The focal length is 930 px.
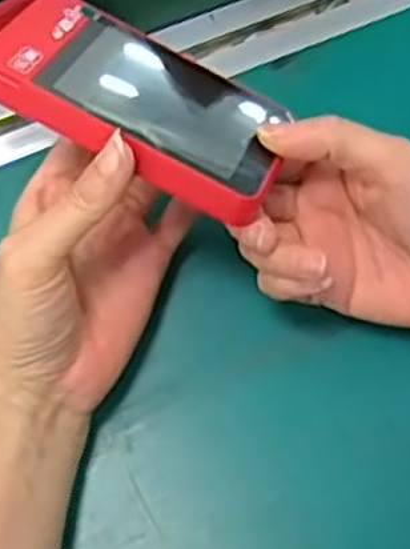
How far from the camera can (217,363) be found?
1.345ft

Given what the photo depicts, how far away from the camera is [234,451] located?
401 millimetres

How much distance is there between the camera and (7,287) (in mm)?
345

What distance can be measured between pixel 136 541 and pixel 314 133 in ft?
0.58

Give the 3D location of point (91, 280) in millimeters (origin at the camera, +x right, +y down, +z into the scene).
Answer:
(-47, 2, 392)

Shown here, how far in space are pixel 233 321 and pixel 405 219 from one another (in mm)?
96

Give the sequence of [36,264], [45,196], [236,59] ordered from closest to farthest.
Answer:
1. [36,264]
2. [45,196]
3. [236,59]

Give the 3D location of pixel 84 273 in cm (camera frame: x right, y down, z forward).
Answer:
(-5.0, -0.1, 39.1)

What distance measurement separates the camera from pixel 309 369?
1.336 ft

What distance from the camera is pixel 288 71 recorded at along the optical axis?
0.46 m

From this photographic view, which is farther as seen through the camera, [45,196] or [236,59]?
[236,59]

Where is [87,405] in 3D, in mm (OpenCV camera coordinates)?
(-46, 51, 378)

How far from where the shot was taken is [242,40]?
0.47 meters

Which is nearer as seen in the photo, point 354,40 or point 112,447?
point 112,447

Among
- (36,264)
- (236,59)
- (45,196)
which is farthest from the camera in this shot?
(236,59)

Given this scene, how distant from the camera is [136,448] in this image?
0.40 meters

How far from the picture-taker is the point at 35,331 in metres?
0.35

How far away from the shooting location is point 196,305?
1.362 feet

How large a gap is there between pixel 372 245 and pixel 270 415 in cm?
8.4

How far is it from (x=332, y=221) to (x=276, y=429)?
9.1cm

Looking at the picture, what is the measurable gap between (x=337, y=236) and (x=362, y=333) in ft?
0.16

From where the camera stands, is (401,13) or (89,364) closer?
(89,364)

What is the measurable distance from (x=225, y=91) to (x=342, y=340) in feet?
0.39
